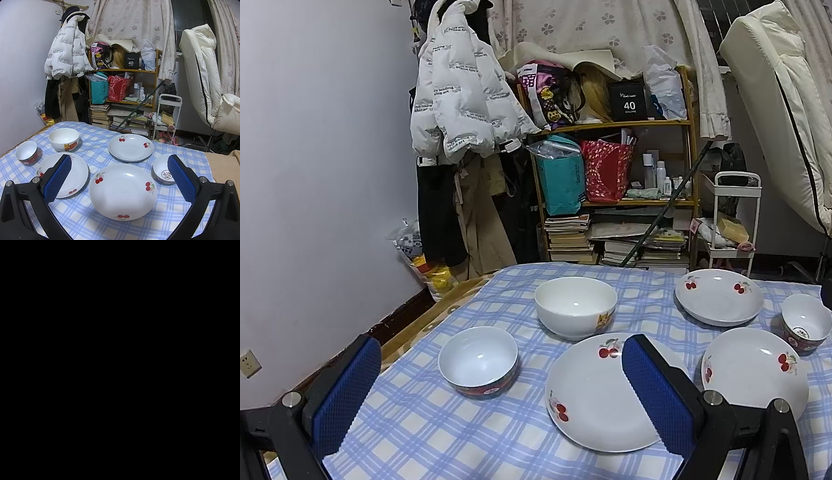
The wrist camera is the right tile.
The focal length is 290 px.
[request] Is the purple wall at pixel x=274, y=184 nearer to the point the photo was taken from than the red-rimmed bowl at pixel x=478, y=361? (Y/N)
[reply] N
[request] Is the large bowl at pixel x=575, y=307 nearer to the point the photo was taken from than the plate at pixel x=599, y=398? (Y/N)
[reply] N
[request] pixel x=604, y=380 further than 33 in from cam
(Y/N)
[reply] N
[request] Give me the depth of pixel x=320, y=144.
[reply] 0.861 m
